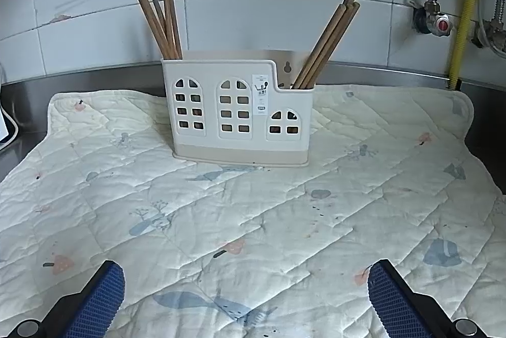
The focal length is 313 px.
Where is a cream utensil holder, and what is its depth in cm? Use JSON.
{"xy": [239, 107], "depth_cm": 38.0}
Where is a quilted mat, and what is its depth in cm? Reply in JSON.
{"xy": [245, 237], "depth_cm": 30.5}
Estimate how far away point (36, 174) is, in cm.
41.5
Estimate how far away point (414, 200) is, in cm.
34.0
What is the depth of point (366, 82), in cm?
45.0
